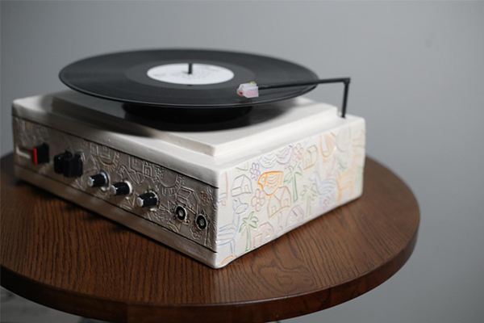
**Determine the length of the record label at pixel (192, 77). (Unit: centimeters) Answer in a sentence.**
The object referred to as the record label at pixel (192, 77) is roughly 10.2 centimeters long.

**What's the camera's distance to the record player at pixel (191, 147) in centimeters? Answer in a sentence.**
The camera depth at the record player at pixel (191, 147) is 96.3 centimeters.

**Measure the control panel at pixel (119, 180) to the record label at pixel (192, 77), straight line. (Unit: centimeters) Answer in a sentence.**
Going straight from the control panel at pixel (119, 180) to the record label at pixel (192, 77) covers 15.9 centimeters.

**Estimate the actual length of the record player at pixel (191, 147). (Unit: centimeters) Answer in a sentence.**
In the real world, the longest dimension of the record player at pixel (191, 147) is about 38.5 centimeters.

